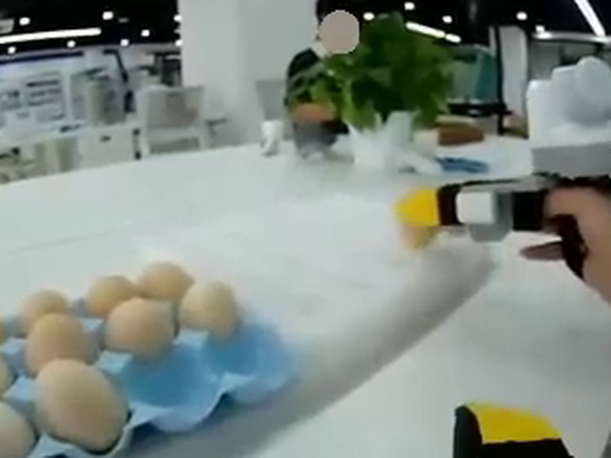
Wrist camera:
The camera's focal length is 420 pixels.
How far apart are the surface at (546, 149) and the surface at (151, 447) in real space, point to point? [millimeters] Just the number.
292

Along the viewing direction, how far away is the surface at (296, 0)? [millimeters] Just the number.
3573

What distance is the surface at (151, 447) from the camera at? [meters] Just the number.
0.184

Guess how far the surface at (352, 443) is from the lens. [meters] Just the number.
0.198

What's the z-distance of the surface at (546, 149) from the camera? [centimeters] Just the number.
24.4

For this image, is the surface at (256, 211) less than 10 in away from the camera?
Nope

